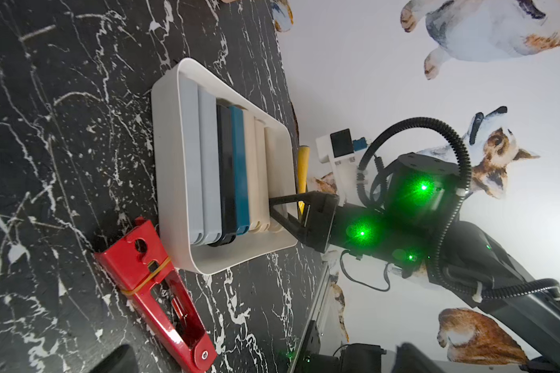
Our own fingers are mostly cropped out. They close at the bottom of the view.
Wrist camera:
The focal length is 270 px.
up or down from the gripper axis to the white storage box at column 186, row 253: Down
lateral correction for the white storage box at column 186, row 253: Left
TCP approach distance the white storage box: 117 mm
